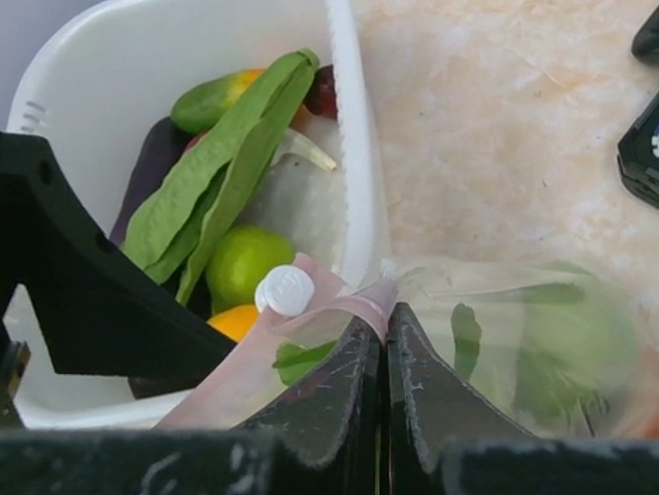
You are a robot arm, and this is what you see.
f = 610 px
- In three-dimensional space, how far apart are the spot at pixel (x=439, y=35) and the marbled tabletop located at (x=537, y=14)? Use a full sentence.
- The spot at pixel (x=439, y=35) and the marbled tabletop located at (x=537, y=14) are 0.091 metres apart.
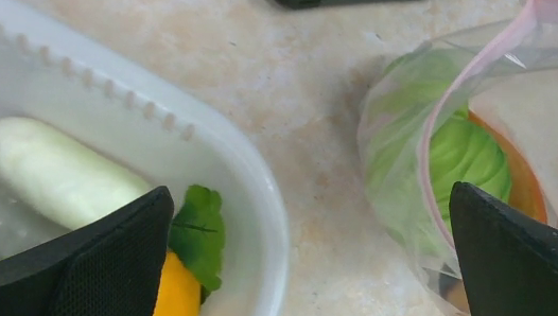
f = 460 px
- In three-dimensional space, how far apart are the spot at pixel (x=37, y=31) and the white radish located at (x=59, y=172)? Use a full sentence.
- The spot at pixel (x=37, y=31) and the white radish located at (x=59, y=172) are 0.106 metres apart.
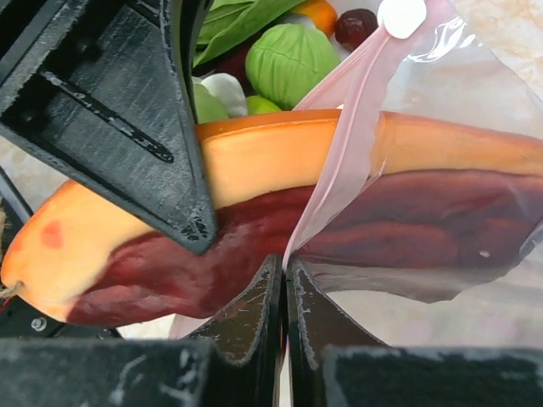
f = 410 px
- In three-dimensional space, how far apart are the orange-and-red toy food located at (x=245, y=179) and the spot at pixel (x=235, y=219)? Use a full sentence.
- The orange-and-red toy food located at (x=245, y=179) and the spot at pixel (x=235, y=219) are 0.016 metres apart.
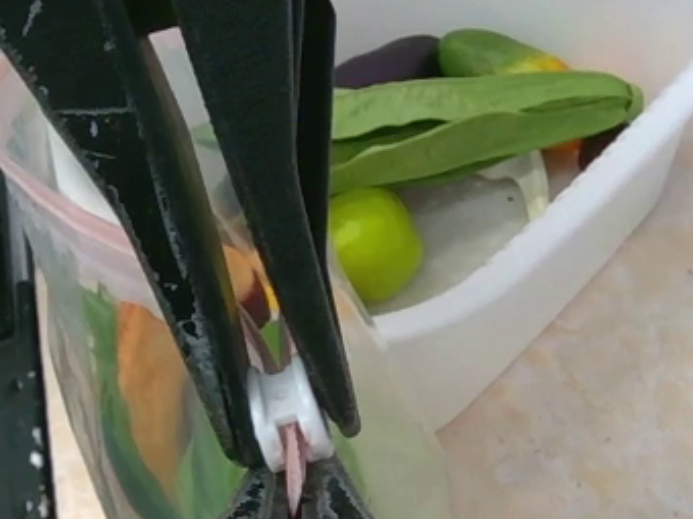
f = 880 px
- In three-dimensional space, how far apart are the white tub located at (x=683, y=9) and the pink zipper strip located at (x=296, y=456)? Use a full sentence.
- The white tub located at (x=683, y=9) and the pink zipper strip located at (x=296, y=456) are 0.466 metres apart.
